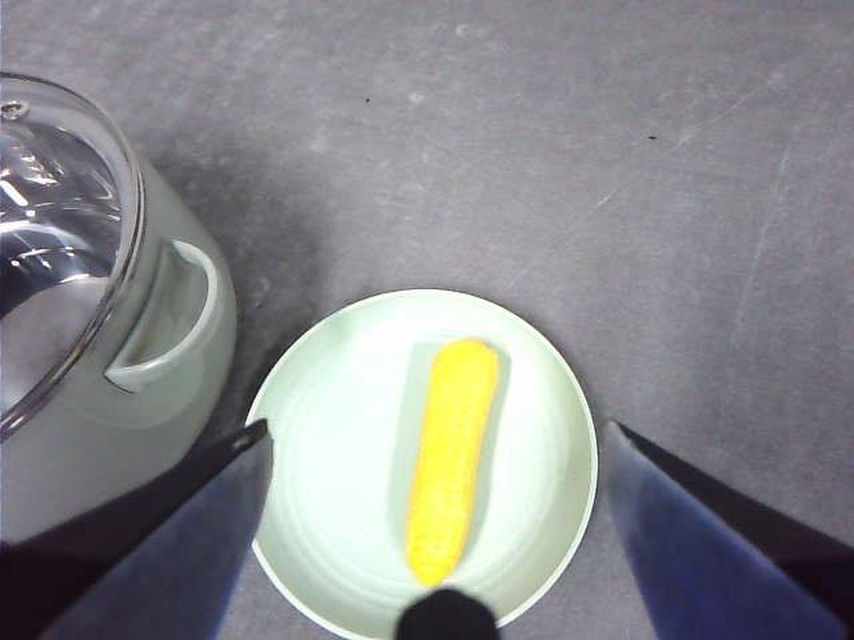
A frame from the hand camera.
Input: depth of the plate
Output: 0.363 m
Input: What's the end-to-end length of the corn?
Output: 0.133 m
Input: So how far away from us is the corn in this picture?
Output: 0.317 m
Input: Planning a pinch grasp on the corn: how wide is it?
Output: 0.031 m
Input: Checking: how far is the plate seen at (335, 442) from the corn seen at (453, 460)?
Output: 0.083 m
